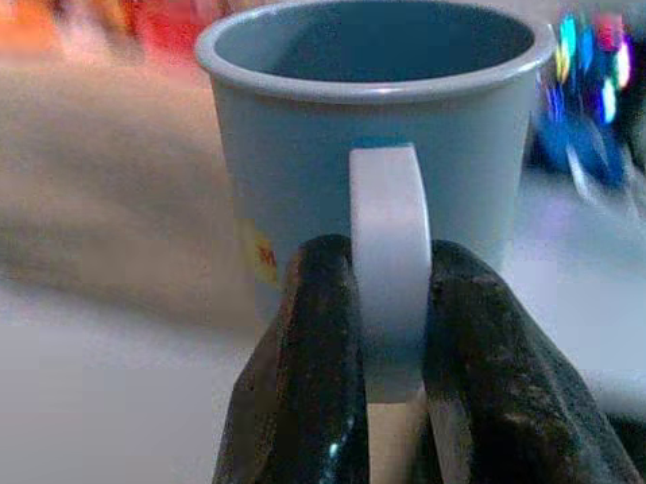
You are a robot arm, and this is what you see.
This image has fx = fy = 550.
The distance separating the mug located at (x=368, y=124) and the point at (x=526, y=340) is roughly 4.9 cm.
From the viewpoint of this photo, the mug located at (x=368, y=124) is 9.8 cm away.
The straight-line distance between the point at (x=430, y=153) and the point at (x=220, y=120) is 5.4 cm.
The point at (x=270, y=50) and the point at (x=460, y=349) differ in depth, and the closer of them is the point at (x=460, y=349).
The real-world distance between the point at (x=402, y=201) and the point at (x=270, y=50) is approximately 9.0 cm.
